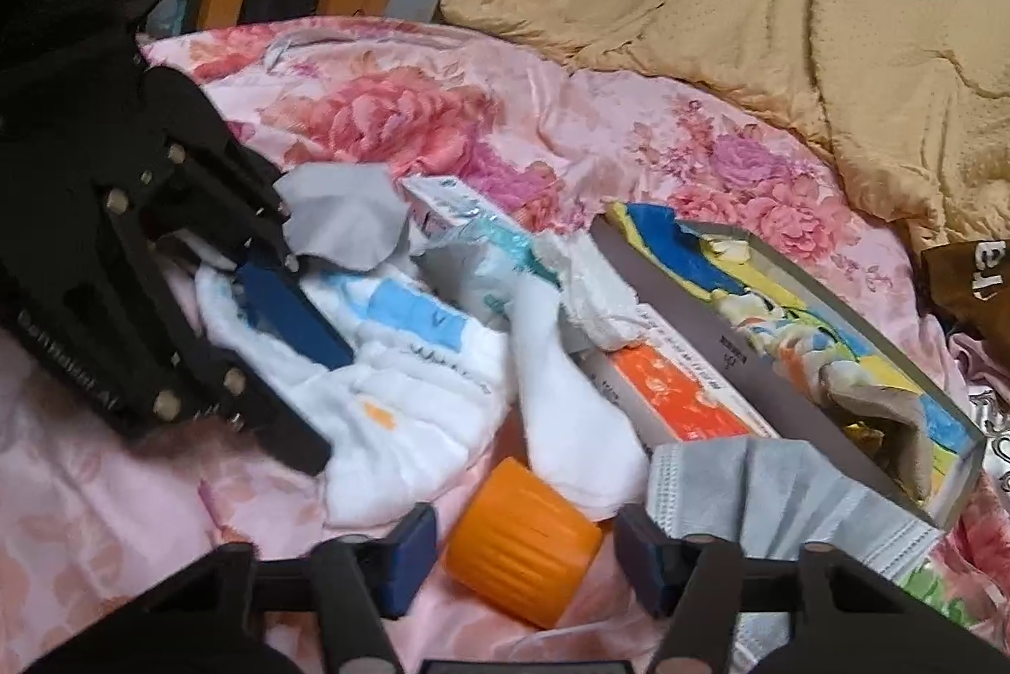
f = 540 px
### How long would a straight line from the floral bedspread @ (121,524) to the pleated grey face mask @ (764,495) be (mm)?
197 millimeters

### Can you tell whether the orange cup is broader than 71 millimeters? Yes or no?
no

